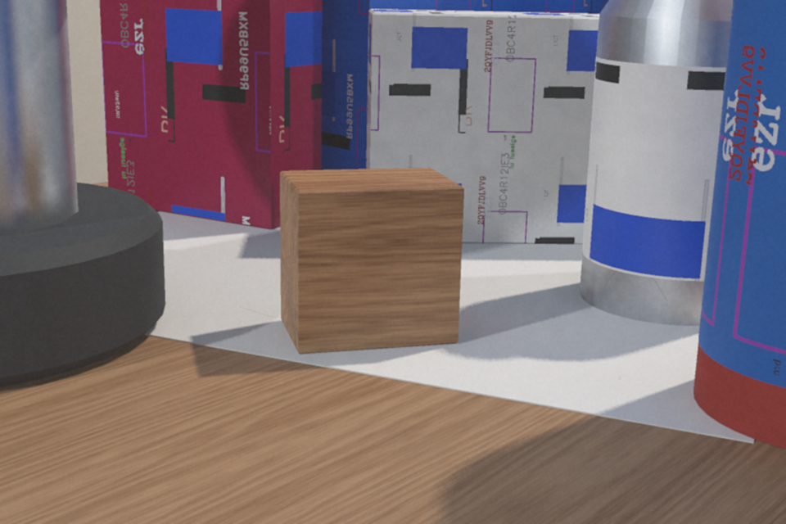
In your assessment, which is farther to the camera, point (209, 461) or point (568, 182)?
point (568, 182)

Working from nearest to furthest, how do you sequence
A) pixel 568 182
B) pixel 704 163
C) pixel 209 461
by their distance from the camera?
pixel 209 461, pixel 704 163, pixel 568 182

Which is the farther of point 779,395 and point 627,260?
point 627,260

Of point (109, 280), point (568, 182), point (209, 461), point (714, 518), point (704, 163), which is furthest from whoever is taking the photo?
point (568, 182)

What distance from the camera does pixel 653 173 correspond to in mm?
333

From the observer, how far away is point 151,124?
0.476 m

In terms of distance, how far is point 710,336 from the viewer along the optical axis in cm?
26.9

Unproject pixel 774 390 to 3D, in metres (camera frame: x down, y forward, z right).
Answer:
(0.031, 0.252, 0.090)

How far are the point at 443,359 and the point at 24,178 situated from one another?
0.127 meters

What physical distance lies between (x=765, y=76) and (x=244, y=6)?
0.251 m

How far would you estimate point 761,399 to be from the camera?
0.255 m

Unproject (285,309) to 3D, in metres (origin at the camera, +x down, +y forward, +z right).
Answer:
(0.014, 0.328, -0.033)

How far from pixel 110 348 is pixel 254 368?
0.132ft

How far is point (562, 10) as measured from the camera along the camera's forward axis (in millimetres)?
559

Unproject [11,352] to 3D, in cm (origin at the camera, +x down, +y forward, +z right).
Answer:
(2.3, 27.5, -9.8)

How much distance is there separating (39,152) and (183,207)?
0.589 ft

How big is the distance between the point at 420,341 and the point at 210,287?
0.299 ft

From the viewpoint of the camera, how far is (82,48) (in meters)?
3.584

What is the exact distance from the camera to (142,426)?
25.8cm

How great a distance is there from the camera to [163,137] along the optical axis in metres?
0.474

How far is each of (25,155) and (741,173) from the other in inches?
7.41

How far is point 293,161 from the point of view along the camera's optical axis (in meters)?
0.462

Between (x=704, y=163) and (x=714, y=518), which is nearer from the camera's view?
(x=714, y=518)
